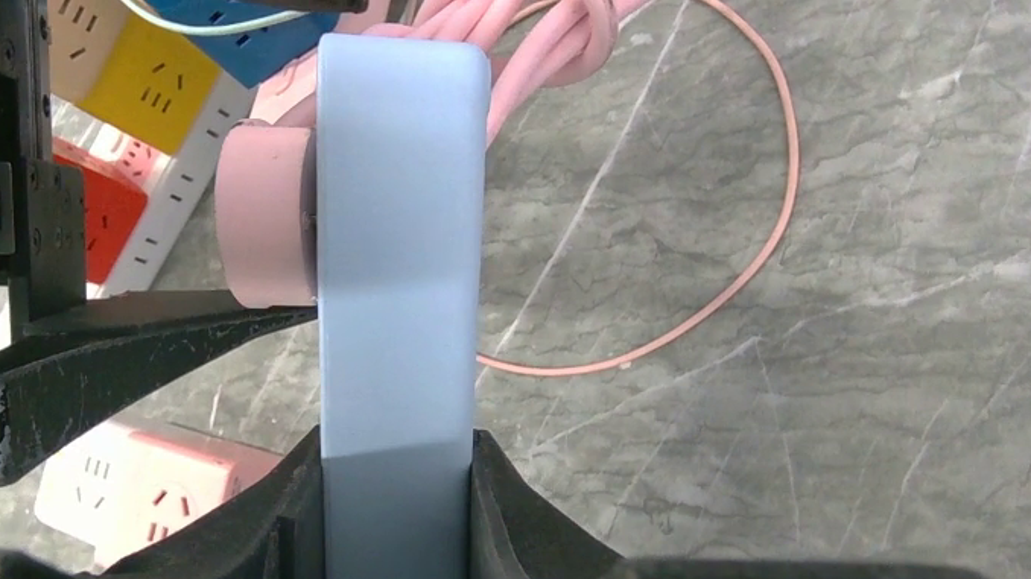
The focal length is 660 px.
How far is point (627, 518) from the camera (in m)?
0.24
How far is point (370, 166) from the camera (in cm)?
10.3
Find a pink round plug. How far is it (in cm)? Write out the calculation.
Position in the image: (268, 155)
Endpoints: (263, 122), (266, 305)
Size in the image = sqrt((266 - 263)^2 + (305 - 122)^2) = 183 px
True size ≈ 3.3 cm
Depth = focal length * true size / size in the image = 660 * 3.3 / 183 = 11.9 cm
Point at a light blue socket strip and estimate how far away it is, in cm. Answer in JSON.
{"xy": [402, 87], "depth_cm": 10.1}
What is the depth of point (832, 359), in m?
0.22
